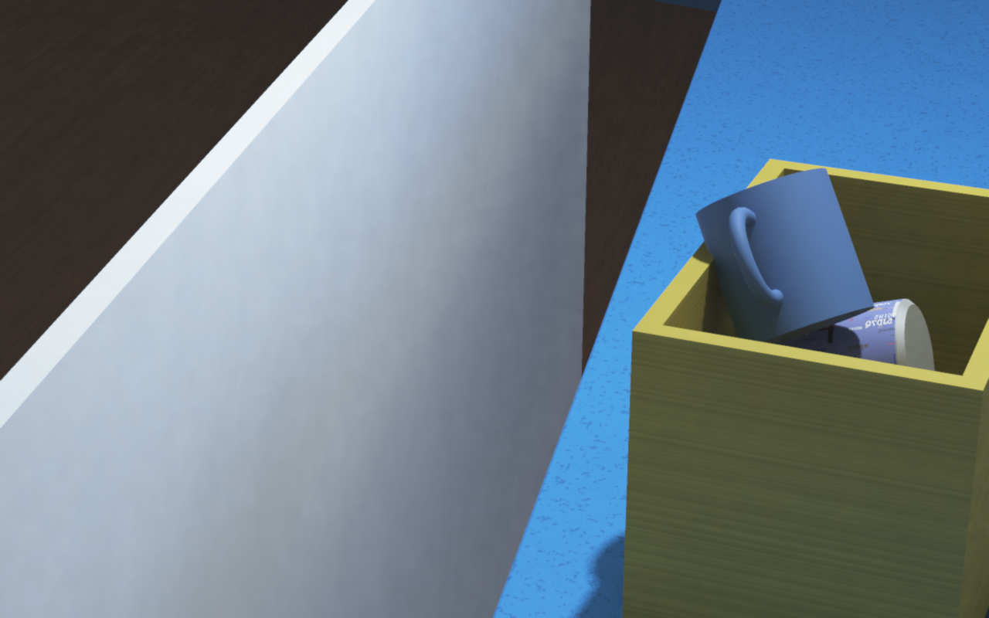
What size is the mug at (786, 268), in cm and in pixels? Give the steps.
True size ≈ 9.4 cm
Edges: (758, 185), (809, 332)
Size in the image = √((809 − 758)² + (332 − 185)²) = 156 px
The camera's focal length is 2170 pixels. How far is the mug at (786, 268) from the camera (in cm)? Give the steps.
Distance = focal length × true size ÷ size in the image = 2170 × 9.4 ÷ 156 = 130.8 cm
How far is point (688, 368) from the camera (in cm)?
123.6
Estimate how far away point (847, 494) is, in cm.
122.9
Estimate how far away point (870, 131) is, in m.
2.187
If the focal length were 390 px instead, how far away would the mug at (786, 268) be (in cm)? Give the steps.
Distance = focal length × true size ÷ size in the image = 390 × 9.4 ÷ 156 = 23.5 cm
